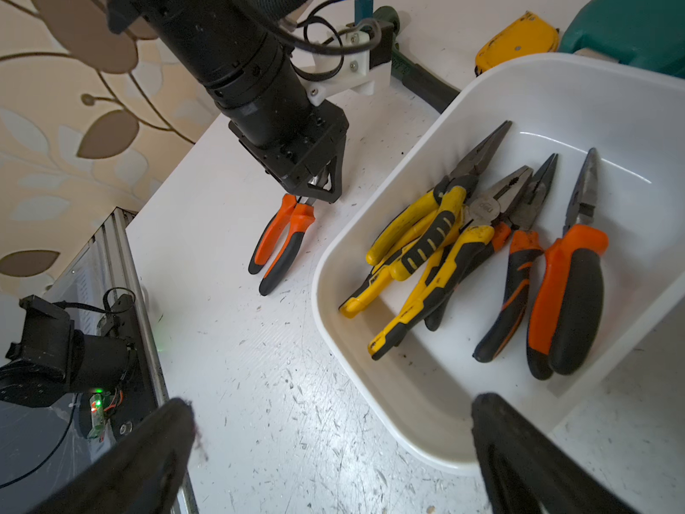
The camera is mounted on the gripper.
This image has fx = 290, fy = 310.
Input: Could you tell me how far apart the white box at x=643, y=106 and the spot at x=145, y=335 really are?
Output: 53.2 centimetres.
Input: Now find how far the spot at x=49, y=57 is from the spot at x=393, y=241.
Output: 54.6 centimetres.
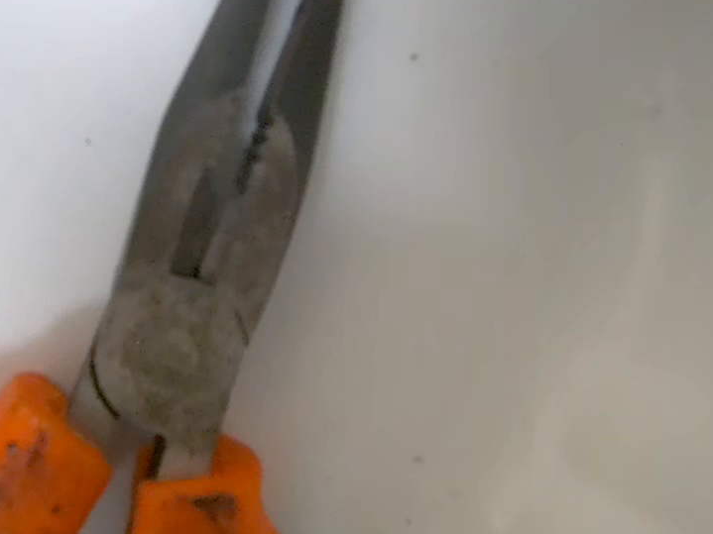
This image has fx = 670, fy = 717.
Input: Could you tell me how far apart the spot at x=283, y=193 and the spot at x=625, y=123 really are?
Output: 4.8 centimetres.
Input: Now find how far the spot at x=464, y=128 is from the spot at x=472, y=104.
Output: 0.3 centimetres.
